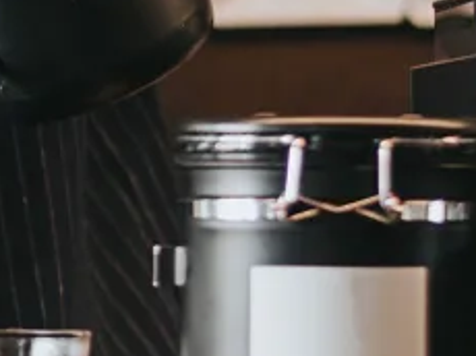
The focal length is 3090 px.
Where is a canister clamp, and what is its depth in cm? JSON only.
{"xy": [315, 208], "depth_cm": 119.7}
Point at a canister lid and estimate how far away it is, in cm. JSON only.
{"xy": [334, 141], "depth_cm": 120.2}
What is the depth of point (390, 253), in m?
1.199
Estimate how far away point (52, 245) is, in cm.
176.1
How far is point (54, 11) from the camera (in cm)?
142.3
